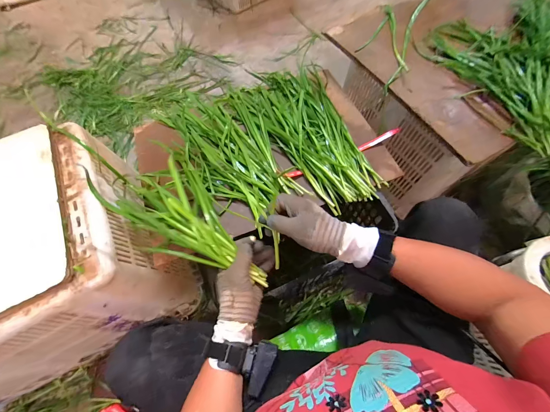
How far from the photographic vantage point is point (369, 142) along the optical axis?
574mm

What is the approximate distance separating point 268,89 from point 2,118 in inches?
49.83

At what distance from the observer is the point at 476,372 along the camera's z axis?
0.223m

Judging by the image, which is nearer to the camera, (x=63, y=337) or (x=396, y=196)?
(x=63, y=337)

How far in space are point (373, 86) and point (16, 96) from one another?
5.050ft

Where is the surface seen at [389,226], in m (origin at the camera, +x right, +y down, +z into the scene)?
(0.239, 0.044, 0.514)

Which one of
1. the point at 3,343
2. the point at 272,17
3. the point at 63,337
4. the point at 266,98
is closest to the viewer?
the point at 3,343

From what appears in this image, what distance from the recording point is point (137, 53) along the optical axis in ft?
4.001

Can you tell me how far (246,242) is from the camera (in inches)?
15.91

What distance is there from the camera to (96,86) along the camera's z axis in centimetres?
111.7

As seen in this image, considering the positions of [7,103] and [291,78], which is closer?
[291,78]

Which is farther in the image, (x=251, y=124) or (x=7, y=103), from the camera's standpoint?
(x=7, y=103)

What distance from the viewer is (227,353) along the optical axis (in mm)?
344

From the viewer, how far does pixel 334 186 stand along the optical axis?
51.0 centimetres

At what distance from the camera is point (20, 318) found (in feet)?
1.226

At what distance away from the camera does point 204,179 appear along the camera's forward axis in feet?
1.739

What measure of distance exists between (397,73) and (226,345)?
61.9 cm

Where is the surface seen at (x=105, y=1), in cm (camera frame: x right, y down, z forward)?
(-100.9, -122.3, 147.4)

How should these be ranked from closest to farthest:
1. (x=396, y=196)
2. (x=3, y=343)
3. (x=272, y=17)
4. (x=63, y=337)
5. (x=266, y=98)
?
(x=3, y=343) → (x=63, y=337) → (x=266, y=98) → (x=396, y=196) → (x=272, y=17)

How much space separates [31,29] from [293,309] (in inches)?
81.19

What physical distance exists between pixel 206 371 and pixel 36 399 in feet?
2.137

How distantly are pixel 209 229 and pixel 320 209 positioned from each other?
18.2 cm

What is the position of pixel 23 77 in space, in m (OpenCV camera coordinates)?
(-1.224, -0.628, 1.205)
